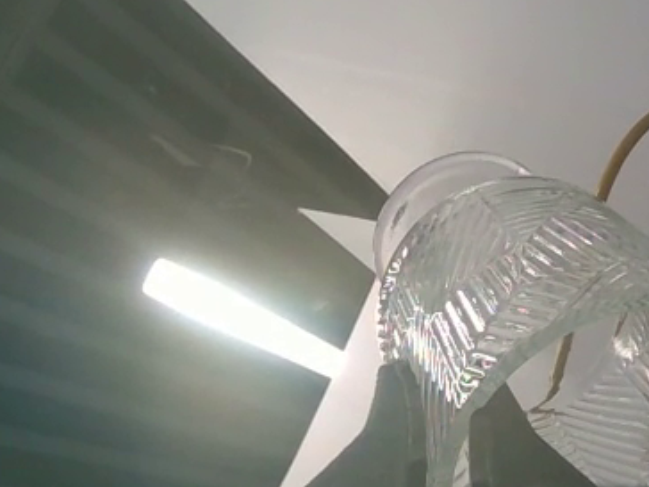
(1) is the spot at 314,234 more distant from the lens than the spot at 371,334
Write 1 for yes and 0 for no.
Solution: 1
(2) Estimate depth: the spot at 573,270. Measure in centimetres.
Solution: 13.1 centimetres
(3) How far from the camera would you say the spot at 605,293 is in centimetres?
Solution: 12.2 centimetres
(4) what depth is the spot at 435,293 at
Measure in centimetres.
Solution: 14.6 centimetres
